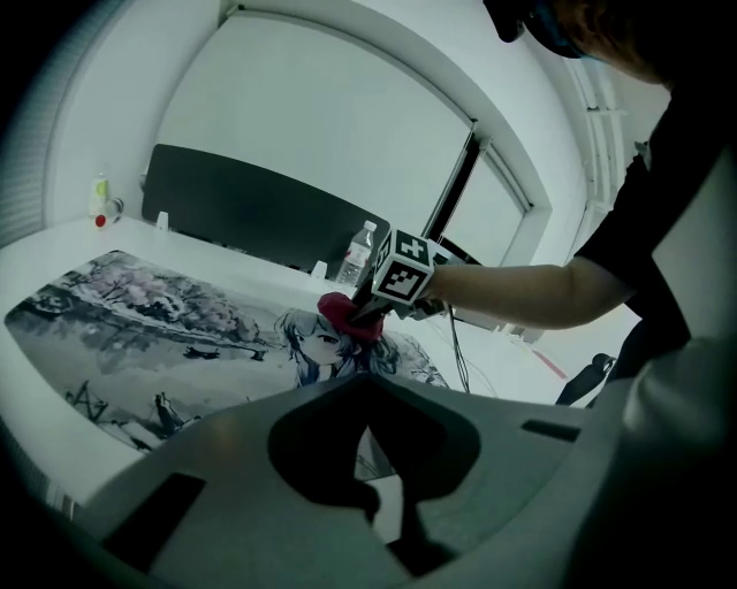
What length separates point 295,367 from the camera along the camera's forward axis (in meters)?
0.224

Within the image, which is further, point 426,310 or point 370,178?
point 370,178

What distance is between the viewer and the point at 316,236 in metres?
0.487

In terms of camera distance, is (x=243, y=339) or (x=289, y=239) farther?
(x=289, y=239)

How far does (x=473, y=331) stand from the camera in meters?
0.783

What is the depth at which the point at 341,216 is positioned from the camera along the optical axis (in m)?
0.481

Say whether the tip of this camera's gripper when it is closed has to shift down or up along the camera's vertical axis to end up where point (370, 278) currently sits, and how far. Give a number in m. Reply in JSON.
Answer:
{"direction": "up", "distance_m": 0.078}

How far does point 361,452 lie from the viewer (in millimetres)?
154

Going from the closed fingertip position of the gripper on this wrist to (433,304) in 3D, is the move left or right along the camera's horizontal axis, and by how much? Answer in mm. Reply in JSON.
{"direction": "right", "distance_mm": 112}

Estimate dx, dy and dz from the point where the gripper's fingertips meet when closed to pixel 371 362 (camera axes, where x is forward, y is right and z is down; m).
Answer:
(0.194, -0.002, 0.078)

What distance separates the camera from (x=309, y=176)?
1.838 feet

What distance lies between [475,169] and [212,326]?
1.262m

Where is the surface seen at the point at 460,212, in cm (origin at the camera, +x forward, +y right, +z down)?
(87.7, 52.6, -45.5)

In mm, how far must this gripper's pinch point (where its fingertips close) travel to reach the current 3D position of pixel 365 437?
139

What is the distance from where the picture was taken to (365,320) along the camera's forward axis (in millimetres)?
317

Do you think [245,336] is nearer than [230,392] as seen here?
No

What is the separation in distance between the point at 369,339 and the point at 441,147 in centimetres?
88.5

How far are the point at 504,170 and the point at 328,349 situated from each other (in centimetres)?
137.1

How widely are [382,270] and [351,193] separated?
0.560m

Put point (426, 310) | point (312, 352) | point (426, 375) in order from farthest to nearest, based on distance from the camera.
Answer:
point (426, 375) > point (426, 310) > point (312, 352)

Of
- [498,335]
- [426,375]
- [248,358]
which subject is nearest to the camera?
[248,358]

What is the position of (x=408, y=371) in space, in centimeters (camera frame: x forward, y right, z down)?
(32.6, 8.1, 16.0)

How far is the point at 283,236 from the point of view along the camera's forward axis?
46.2 cm

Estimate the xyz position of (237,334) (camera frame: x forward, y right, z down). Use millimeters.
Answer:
(221, -195, 64)

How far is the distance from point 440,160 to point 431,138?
109 mm

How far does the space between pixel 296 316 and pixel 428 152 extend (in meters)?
0.848

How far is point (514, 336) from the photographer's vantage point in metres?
1.186
